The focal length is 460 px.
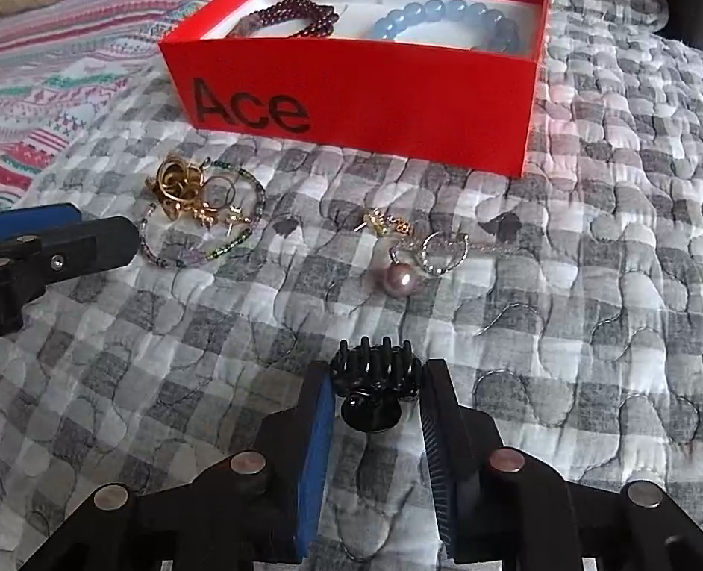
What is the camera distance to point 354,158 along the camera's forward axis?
20.7 cm

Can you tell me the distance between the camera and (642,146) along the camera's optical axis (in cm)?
18.6

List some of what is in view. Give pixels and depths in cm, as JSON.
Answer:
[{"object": "pearl", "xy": [401, 276], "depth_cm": 15.6}]

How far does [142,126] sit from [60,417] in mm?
183

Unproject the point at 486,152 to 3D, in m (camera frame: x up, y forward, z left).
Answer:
(0.055, 0.180, -0.056)

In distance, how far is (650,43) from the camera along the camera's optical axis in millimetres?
240

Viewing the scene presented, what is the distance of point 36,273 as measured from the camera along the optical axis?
0.395ft

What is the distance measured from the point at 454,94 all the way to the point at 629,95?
13.1 cm

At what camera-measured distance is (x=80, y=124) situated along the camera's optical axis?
1.157 feet

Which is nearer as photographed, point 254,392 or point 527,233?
point 254,392

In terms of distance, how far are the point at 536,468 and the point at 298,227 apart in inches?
5.36

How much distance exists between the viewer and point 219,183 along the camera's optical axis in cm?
20.9

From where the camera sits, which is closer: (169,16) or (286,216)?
(286,216)

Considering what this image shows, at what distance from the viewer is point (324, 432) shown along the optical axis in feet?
0.32

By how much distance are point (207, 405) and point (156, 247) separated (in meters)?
0.08

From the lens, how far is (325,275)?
16.9 cm

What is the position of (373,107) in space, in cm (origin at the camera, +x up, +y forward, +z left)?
(7.5, 18.4, -0.9)

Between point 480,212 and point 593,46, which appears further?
point 593,46
